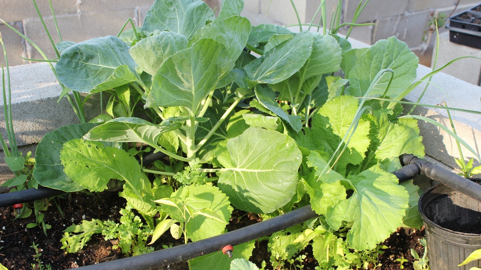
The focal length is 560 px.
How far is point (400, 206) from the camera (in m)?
0.788
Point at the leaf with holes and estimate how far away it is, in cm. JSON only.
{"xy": [261, 170], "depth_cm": 85.3}
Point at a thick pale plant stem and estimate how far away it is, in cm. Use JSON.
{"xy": [218, 124], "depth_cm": 94.6}
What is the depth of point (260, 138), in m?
0.860
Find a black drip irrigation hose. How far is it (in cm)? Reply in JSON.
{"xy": [225, 239], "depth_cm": 77.4}
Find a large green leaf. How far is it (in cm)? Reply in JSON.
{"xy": [129, 130], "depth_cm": 82.4}
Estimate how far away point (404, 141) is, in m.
0.912
